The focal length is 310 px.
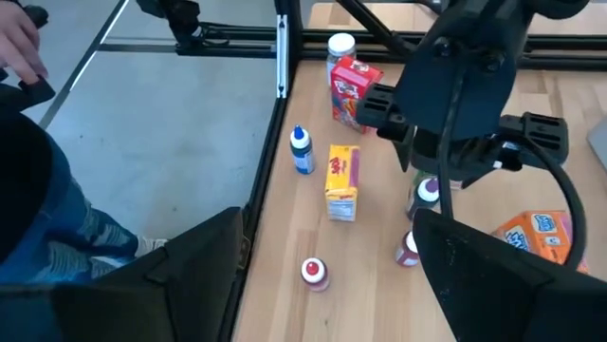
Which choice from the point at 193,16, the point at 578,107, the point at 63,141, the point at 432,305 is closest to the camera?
the point at 432,305

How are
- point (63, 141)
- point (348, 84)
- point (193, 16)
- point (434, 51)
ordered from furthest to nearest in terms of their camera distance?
point (63, 141) > point (193, 16) > point (348, 84) > point (434, 51)

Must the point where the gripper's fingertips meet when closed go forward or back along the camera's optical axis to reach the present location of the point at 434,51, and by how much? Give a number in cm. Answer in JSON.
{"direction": "forward", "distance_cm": 5.5}

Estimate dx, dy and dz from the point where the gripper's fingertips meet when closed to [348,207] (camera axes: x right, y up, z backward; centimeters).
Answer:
(5.3, -3.4, -31.3)

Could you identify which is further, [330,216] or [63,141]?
[63,141]

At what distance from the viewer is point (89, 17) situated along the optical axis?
90.53 inches

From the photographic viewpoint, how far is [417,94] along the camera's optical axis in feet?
0.611

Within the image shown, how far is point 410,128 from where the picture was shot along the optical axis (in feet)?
1.019

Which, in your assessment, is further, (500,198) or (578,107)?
(578,107)

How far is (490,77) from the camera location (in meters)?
0.159

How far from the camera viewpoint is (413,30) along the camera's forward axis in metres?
0.665

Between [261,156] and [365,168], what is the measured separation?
0.189 metres

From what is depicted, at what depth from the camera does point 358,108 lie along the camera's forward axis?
0.309 metres

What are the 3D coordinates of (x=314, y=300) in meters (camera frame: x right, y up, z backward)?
(0.018, -0.189, -0.442)

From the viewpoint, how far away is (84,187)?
1.597 metres

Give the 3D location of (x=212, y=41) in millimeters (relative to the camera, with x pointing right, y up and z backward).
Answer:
(-205, 294, -708)

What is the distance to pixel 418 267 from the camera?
1.466 feet

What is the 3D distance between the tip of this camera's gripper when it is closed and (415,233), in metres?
0.029

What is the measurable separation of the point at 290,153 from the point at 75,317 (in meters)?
0.528

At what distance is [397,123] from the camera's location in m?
0.299

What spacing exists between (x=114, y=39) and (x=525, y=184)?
2528 mm

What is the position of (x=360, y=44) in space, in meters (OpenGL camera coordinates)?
(0.125, 0.265, -0.654)

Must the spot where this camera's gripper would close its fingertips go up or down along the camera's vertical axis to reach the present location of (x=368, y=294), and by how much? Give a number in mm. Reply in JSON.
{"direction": "down", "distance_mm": 161}

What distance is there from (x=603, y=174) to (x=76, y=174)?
205.0cm

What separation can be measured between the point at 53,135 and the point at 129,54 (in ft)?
2.268

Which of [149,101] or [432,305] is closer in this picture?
[432,305]

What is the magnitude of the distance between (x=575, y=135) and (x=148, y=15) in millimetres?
2551
